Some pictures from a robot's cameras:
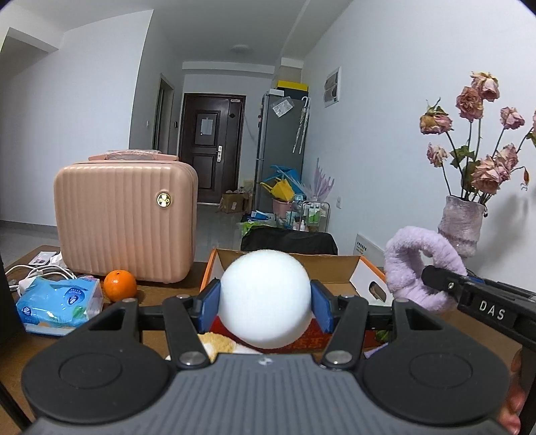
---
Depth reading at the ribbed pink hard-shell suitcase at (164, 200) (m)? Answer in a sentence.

Along the camera's viewing axis, the ribbed pink hard-shell suitcase at (164, 200) is 0.41 m out.

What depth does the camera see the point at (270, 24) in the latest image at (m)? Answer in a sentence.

Judging by eye, the point at (270, 24) in the latest image is 2.34 m from the camera.

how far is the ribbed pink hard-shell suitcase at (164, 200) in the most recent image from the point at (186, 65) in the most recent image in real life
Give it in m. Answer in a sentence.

As the crow flies, the point at (186, 65) in the most recent image to the ribbed pink hard-shell suitcase at (164, 200) in the most recent image is 4.55 m.

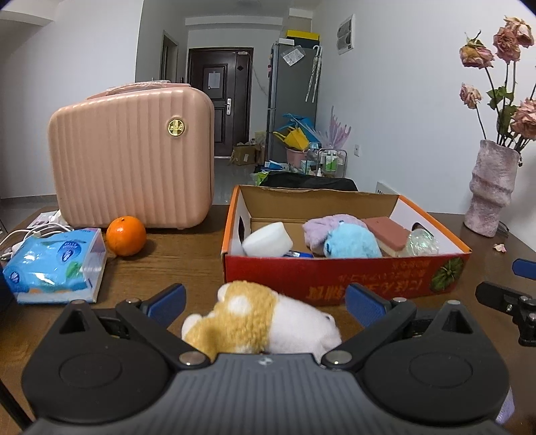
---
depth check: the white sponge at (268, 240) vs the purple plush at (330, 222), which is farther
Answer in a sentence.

Measured from the camera, the farther of the white sponge at (268, 240) and the purple plush at (330, 222) is the purple plush.

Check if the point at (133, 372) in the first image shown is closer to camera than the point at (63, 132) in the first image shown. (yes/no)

yes

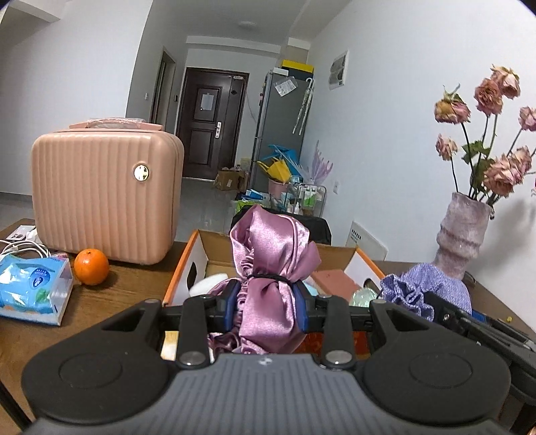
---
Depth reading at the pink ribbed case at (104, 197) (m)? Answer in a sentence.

From where the picture was taken, the pink ribbed case at (104, 197) is about 0.35 m away.

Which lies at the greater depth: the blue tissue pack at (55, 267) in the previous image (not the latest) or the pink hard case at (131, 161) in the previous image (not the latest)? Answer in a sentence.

Between the blue tissue pack at (55, 267) in the previous image (not the latest) and the pink hard case at (131, 161) in the previous image (not the latest), the one lying at greater depth is the pink hard case.

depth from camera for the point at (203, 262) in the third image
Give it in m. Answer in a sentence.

From the lens, the point at (203, 262) in the third image is about 0.45 m away.

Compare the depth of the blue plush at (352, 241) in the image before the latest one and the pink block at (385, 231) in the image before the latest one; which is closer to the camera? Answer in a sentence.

Comparing the blue plush at (352, 241) in the image before the latest one and the pink block at (385, 231) in the image before the latest one, the smaller distance from the camera belongs to the blue plush.

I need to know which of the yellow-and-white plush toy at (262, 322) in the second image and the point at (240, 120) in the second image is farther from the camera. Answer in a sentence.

Between the yellow-and-white plush toy at (262, 322) in the second image and the point at (240, 120) in the second image, the one lying at greater depth is the point at (240, 120) in the second image.

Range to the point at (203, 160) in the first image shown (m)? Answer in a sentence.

Seen from the camera, the point at (203, 160) in the first image shown lies at a depth of 4.55 m.

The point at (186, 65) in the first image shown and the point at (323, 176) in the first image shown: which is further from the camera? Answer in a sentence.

Of the point at (186, 65) in the first image shown and the point at (323, 176) in the first image shown, the more distant from the viewpoint is the point at (186, 65) in the first image shown.

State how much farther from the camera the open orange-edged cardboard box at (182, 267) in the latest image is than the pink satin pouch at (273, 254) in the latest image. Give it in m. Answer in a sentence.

The depth of the open orange-edged cardboard box at (182, 267) in the latest image exceeds that of the pink satin pouch at (273, 254) in the latest image by 0.19 m.

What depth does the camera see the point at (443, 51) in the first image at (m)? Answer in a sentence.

The distance from the camera to the point at (443, 51) in the first image is 0.70 m.

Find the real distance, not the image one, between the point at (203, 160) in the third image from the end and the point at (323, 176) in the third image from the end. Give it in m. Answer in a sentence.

The segment joining the point at (203, 160) in the third image from the end and the point at (323, 176) in the third image from the end has a length of 2.96 m.

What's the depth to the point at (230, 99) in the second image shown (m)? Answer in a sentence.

The depth at the point at (230, 99) in the second image shown is 4.15 m.

